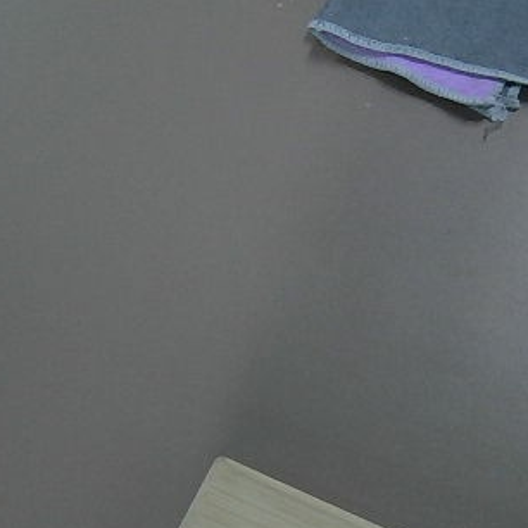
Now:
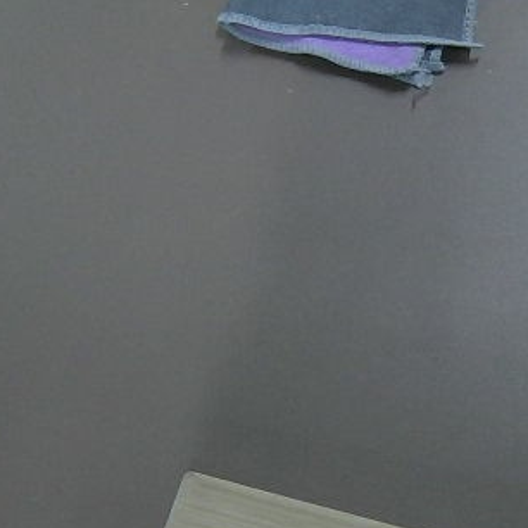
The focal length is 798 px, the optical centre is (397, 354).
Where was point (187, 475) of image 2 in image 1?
[218, 459]
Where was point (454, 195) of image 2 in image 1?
[512, 230]
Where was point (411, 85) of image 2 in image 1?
[485, 117]
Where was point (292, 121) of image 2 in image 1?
[366, 134]
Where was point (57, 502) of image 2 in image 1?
[88, 466]
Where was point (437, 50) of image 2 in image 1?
[515, 88]
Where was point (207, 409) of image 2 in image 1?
[245, 399]
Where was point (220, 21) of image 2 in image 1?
[310, 27]
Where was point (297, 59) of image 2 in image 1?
[380, 75]
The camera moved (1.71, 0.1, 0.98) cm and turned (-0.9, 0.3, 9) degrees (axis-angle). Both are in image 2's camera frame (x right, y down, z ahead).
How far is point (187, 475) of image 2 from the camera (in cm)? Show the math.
In image 1: (218, 459)
Lens distortion: small
Corrected for the turn = (218, 459) rotated by (0.9, -0.3, -9) degrees = (232, 473)
Parallax in x = 232 - 187 = 45 px
Pixels from centre = 232 - 397 = -165 px
Depth = (focal length * move right - pixels from centre * move ahead) / parallax = (798 * 1.71 - (-165) * 0.98) / 45 = (1364.58 - (-161.7)) / 45 = 1526.28 / 45 = 33.9 cm
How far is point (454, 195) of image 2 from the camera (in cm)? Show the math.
In image 1: (512, 230)
Lens distortion: small
Corrected for the turn = (512, 230) rotated by (0.9, -0.3, -9) degrees = (486, 201)
Parallax in x = 486 - 454 = 32 px
Pixels from centre = 486 - 397 = 89 px
Depth = (focal length * move right - pixels from centre * move ahead) / parallax = (798 * 1.71 - 89 * 0.98) / 32 = (1364.58 - 87.22) / 32 = 1277.36 / 32 = 39.9 cm
